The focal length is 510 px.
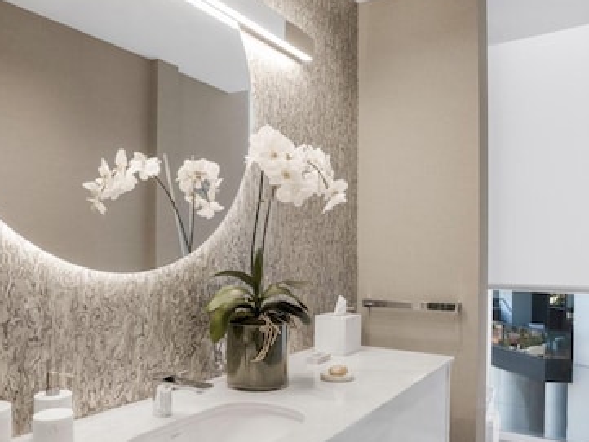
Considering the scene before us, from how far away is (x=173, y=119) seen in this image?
150 centimetres

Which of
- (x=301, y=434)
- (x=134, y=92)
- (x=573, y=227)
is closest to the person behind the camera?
(x=301, y=434)

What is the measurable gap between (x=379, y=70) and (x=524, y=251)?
127 centimetres

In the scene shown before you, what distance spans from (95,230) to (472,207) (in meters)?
1.59

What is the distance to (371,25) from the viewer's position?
2.55 m

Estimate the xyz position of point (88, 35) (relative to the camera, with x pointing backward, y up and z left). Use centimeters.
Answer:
(-129, 45, 50)

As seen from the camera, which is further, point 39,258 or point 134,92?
point 134,92

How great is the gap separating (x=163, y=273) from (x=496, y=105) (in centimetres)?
229

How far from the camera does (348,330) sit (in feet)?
6.42

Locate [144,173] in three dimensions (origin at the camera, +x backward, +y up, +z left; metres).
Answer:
(-1.39, 0.12, 0.40)

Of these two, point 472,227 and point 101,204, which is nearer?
point 101,204

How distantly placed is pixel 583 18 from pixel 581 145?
641mm

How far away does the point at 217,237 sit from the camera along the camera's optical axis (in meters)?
1.65

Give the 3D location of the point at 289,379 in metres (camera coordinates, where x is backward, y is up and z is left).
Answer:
(-1.58, -0.50, 0.02)

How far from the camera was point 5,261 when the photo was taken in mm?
1079

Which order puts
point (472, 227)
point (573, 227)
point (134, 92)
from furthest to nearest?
point (573, 227)
point (472, 227)
point (134, 92)

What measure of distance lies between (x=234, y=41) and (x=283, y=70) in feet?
1.00

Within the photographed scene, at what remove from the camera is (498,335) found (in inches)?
124

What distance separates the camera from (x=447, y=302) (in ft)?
7.41

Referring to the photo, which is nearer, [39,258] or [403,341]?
[39,258]

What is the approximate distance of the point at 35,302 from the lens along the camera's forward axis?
3.69ft

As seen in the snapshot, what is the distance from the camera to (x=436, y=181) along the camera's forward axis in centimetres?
232

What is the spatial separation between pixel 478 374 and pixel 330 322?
776mm
